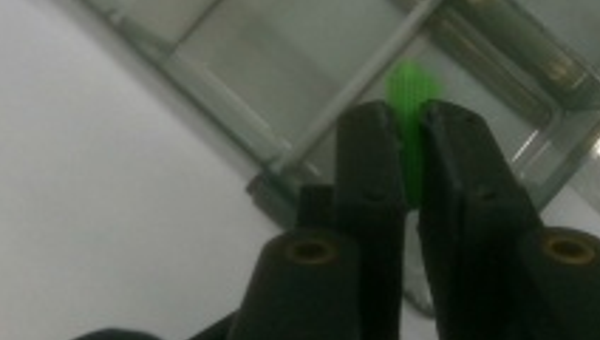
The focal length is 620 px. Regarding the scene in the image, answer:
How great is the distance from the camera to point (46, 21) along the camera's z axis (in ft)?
0.598

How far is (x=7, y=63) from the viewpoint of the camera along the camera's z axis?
0.604 feet

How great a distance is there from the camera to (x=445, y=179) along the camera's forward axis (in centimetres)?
7.8

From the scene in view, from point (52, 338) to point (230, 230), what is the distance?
6.0 cm

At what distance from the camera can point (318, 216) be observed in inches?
3.16

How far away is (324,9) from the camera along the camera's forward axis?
174 millimetres

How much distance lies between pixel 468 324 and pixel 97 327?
142 millimetres

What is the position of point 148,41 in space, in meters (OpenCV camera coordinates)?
(-0.040, -0.035, 0.166)

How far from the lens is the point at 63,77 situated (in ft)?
0.600

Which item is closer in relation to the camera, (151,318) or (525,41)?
(525,41)

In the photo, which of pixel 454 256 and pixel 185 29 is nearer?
pixel 454 256

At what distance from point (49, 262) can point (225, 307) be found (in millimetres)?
52

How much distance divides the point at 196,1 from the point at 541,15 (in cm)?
9.7

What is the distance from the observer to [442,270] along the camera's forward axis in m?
0.078

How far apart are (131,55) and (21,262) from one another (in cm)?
6.8

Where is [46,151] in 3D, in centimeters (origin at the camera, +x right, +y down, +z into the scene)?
(-7.3, -0.6, 18.5)

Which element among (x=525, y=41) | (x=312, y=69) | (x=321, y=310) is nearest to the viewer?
(x=321, y=310)

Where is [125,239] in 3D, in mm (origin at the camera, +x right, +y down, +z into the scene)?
(-50, 19, 184)

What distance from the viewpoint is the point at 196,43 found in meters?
0.178

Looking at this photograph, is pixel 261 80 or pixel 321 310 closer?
pixel 321 310

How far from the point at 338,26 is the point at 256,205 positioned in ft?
0.184

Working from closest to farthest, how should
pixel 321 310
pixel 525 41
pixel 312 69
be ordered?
pixel 321 310 → pixel 525 41 → pixel 312 69

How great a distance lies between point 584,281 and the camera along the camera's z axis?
0.197 ft
